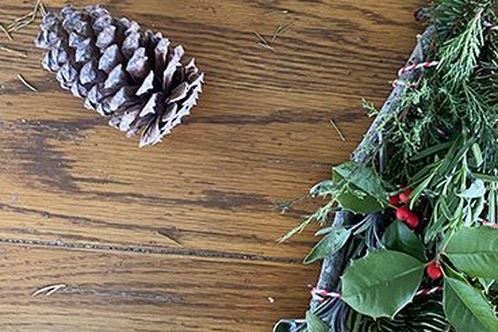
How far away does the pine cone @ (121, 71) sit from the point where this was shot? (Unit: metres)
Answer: Its depth is about 0.735 metres.
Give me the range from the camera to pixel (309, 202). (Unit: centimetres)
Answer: About 78.3 centimetres.
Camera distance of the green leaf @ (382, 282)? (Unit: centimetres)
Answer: Depth: 65.9 centimetres.
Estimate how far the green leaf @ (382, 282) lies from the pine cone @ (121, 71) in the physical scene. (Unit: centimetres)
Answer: 21.0 centimetres
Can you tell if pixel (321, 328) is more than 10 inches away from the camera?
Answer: yes
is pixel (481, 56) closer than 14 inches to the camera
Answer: no
